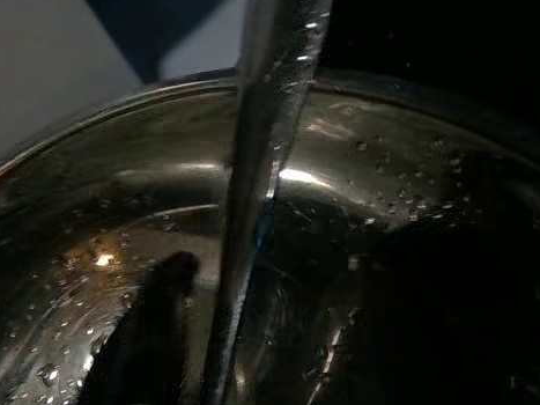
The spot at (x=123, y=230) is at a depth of 0.141 m.
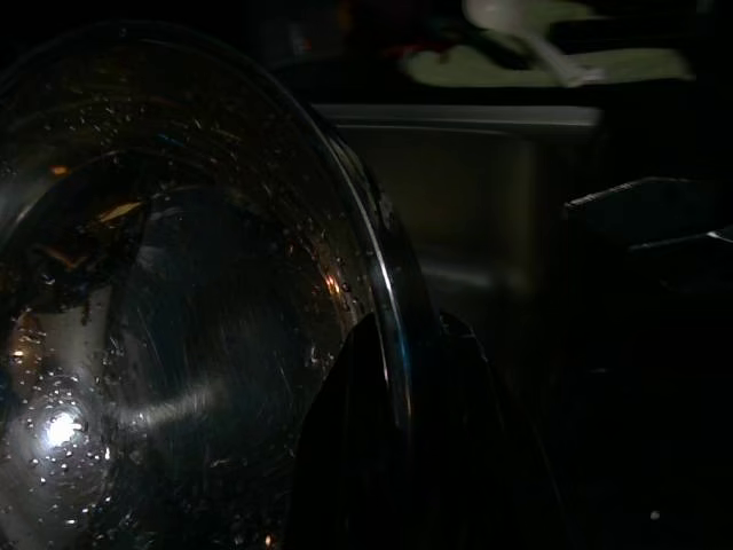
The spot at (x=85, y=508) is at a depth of 0.149 m.
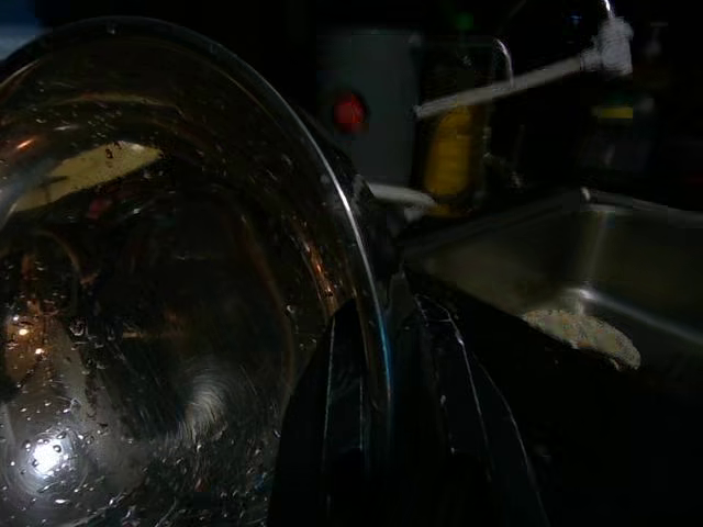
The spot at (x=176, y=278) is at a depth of 0.142 m.
